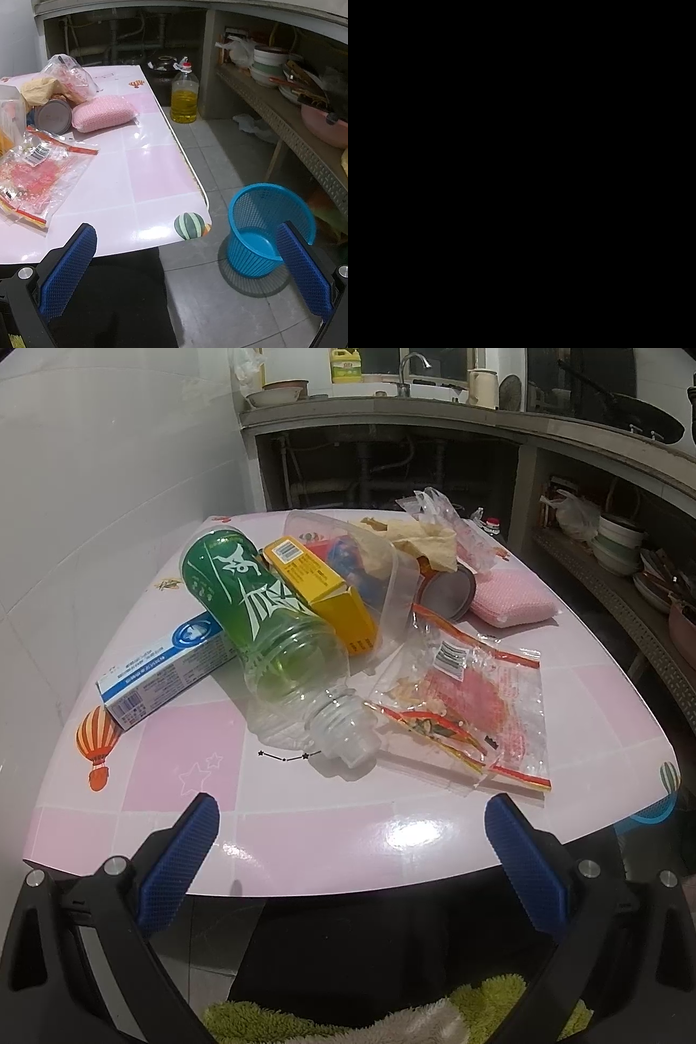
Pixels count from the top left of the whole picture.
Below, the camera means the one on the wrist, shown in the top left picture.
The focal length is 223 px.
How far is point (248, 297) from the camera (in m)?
0.549
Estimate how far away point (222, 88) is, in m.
1.177
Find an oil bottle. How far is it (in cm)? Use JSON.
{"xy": [184, 97], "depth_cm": 117.3}
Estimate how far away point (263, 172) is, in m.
0.974
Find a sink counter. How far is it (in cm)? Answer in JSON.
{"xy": [124, 0], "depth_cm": 91.5}
